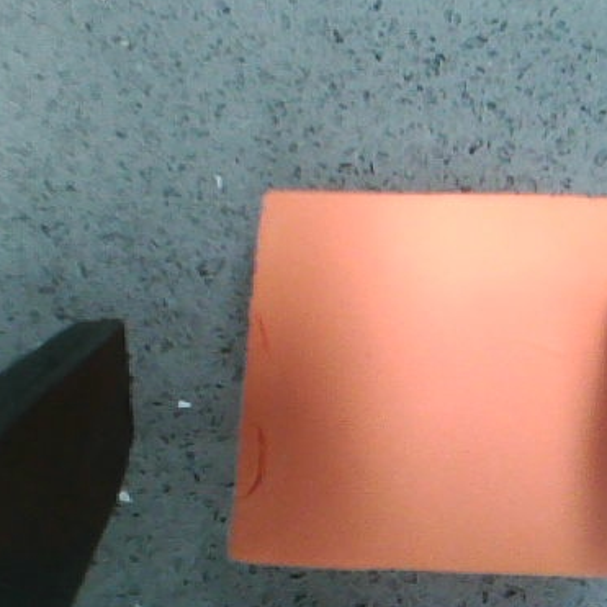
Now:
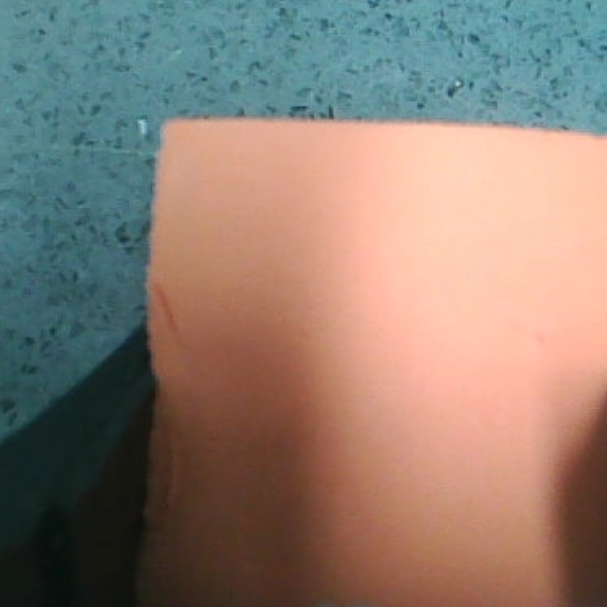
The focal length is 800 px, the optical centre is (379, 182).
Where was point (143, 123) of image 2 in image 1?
[219, 178]
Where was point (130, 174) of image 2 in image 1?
[208, 220]
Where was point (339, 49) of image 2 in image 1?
[379, 116]
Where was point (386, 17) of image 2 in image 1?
[418, 88]
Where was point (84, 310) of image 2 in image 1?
[172, 330]
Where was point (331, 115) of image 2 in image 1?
[372, 171]
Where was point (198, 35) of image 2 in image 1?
[264, 106]
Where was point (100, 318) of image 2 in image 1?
[185, 337]
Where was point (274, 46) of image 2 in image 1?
[325, 114]
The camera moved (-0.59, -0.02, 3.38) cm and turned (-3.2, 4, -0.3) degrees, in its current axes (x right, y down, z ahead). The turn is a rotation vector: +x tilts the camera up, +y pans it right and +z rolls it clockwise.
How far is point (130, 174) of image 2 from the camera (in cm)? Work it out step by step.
Match in image 1: (208, 220)
Lens distortion: small
Without the rotation = (208, 220) rotated by (3.2, -4, 0.3) degrees = (149, 174)
Disparity in x = 149 - 130 = 19 px
Pixels from centre = 149 - 379 = -230 px
Depth = (focal length * move right - pixels from centre * move ahead) / disparity = (800 * (-0.59) - (-230) * 3.38) / 19 = (-472 - (-777.4)) / 19 = 305.4 / 19 = 16.1 cm
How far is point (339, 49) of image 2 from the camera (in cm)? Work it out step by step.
Match in image 1: (379, 116)
Lens distortion: small
Without the rotation = (379, 116) rotated by (3.2, -4, 0.3) degrees = (323, 70)
Disparity in y = 70 - 49 = 21 px
Pixels from centre = 70 - 182 = -112 px
Depth = (focal length * move down - pixels from centre * move ahead) / disparity = (800 * (-0.02) - (-112) * 3.38) / 21 = (-16 - (-378.56)) / 21 = 362.56 / 21 = 17.3 cm
